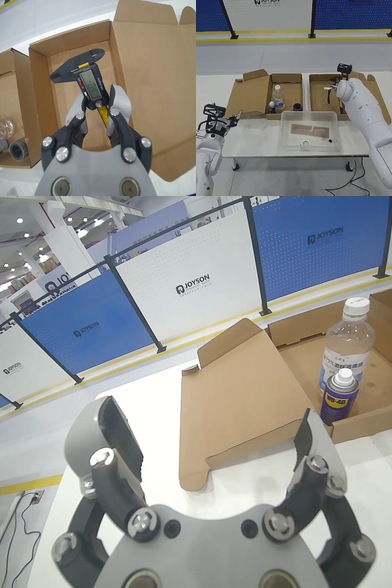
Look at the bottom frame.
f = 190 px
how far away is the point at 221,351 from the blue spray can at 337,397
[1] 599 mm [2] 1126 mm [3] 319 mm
3
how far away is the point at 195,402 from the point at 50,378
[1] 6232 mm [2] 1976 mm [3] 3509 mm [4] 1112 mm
3
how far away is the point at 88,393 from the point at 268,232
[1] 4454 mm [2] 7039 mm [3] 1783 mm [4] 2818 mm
4
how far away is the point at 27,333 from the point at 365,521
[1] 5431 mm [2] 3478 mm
2
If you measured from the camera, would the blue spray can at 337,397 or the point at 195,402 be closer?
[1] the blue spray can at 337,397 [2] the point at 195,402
1
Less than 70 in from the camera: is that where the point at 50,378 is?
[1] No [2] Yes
1
